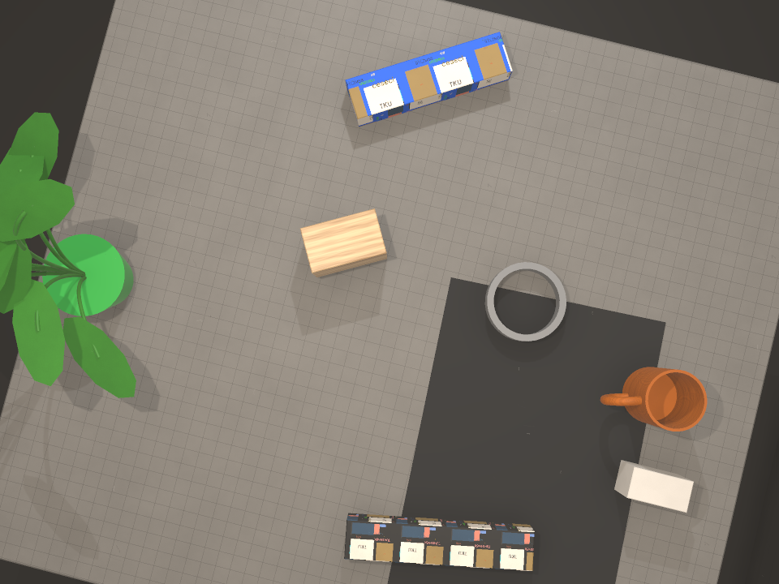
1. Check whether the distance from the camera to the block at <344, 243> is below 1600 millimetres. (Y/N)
Y.
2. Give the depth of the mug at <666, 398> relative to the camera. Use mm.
Approx. 1057 millimetres.
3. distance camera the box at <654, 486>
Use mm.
Approx. 997 millimetres.
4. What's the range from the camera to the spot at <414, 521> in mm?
Approx. 1031 millimetres.
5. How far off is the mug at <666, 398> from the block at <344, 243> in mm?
Approx. 417 millimetres.
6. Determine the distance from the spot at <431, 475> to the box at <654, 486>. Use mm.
Approx. 250 millimetres.
